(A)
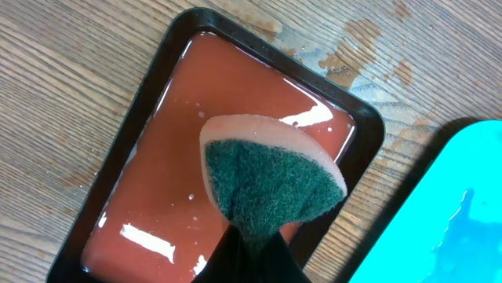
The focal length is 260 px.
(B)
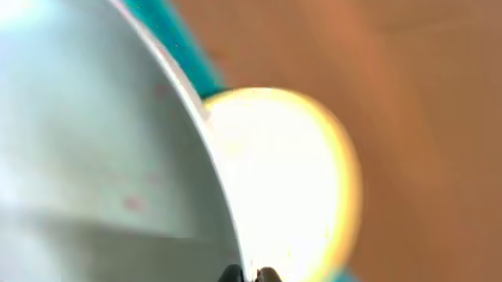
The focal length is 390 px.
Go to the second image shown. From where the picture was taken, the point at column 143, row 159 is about 112 millimeters away.
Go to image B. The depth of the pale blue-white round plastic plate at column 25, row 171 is 123 millimeters.
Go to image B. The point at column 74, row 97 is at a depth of 113 millimeters.
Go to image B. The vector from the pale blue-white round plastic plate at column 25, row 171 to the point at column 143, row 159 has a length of 42 millimeters.
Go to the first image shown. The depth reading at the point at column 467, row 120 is 248 millimeters.
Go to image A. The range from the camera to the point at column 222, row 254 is 66 millimeters.
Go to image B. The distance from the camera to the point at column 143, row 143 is 111 millimeters.
